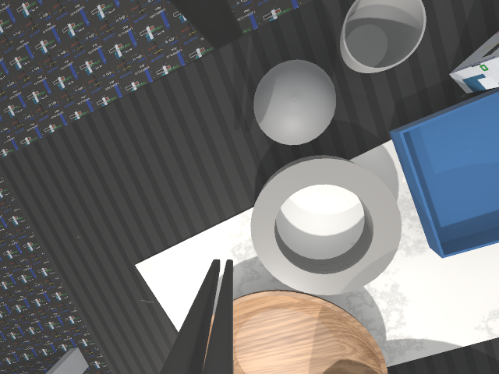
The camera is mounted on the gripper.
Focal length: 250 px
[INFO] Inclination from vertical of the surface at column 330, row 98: 35°
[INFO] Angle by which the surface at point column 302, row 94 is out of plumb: 80°
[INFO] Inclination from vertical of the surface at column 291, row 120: 66°
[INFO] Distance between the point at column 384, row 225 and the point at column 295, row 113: 0.111 meters
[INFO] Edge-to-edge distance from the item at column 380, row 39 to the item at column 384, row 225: 0.059 meters
